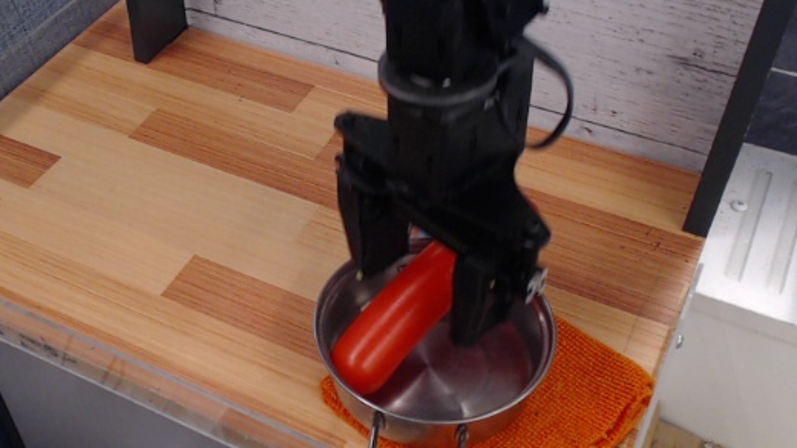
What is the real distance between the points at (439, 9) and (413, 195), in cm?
7.5
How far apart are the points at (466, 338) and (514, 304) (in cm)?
2.3
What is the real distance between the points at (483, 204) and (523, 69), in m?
0.049
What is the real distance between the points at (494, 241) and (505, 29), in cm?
7.5
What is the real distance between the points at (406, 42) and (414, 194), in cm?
5.9
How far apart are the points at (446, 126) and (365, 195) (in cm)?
6.5
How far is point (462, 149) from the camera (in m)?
0.321
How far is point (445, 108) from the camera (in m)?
0.300
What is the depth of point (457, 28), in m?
0.286
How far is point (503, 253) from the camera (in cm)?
32.4
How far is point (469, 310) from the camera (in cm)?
34.0
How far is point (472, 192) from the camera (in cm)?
33.0
